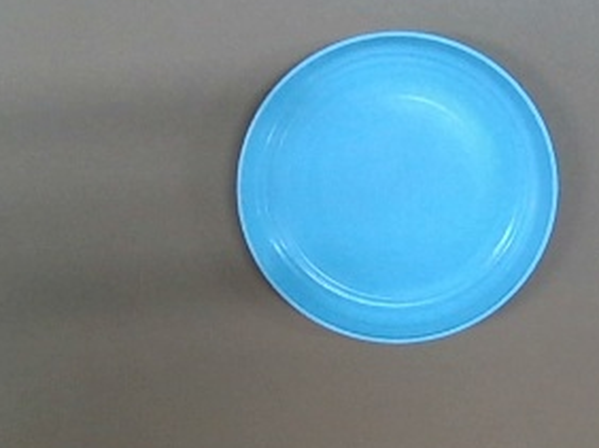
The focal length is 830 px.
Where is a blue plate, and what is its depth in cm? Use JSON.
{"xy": [398, 160], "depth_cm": 51.4}
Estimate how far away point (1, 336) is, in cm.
56.1
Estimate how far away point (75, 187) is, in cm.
52.5
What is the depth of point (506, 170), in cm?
51.3
